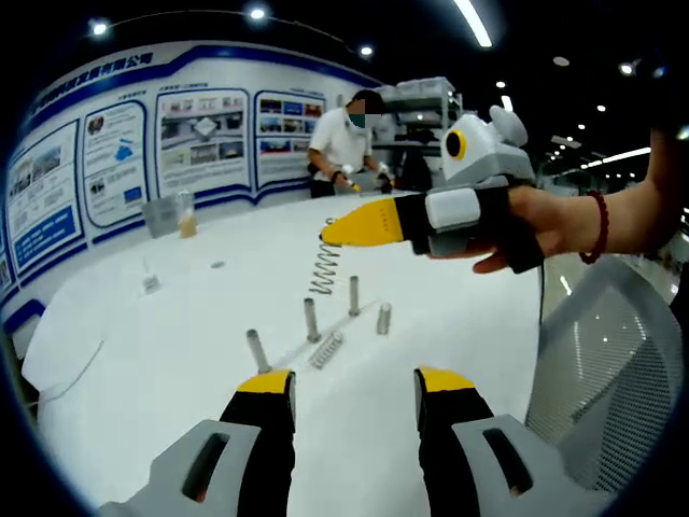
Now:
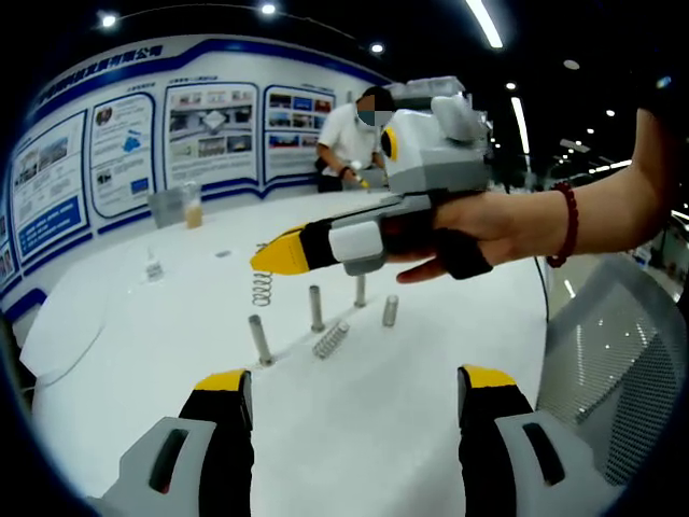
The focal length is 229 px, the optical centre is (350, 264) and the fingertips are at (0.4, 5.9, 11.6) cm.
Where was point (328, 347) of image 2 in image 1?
[324, 357]
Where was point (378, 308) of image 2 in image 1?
[372, 317]
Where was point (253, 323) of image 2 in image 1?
[250, 337]
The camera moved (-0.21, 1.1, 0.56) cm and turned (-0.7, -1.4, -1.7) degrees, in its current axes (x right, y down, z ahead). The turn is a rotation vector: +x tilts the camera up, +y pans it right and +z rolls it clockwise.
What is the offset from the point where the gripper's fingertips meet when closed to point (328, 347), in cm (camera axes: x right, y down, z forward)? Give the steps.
In image 1: (324, 357)
Lens distortion: small
Without the rotation = (324, 357) rotated by (0.7, 1.4, 1.7) degrees = (327, 353)
Shift in y = 353 − 347 = 6 px, too small to triangulate
Depth ≈ 23.0 cm
Right of the camera ≈ -2.4 cm
Down from the camera ≈ 8.8 cm
From the fingertips = (right, down, depth) − fingertips = (-2.4, 8.8, 23.0) − (0.4, 5.9, 11.6) = (-2.8, 2.9, 11.4) cm
Is that point where the fingertips would close? no
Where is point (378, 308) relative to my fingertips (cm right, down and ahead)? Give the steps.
In image 1: (372, 317)
Lens distortion: small
Without the rotation = (372, 317) rotated by (0.7, 1.4, 1.7) degrees = (376, 315)
Shift in y = 315 − 308 = 7 px, too small to triangulate
Depth ≈ 30.4 cm
Right of the camera ≈ 3.8 cm
Down from the camera ≈ 6.0 cm
From the fingertips = (right, down, depth) − fingertips = (3.8, 6.0, 30.4) − (0.4, 5.9, 11.6) = (3.4, 0.1, 18.8) cm
Is that point where the fingertips would close? no
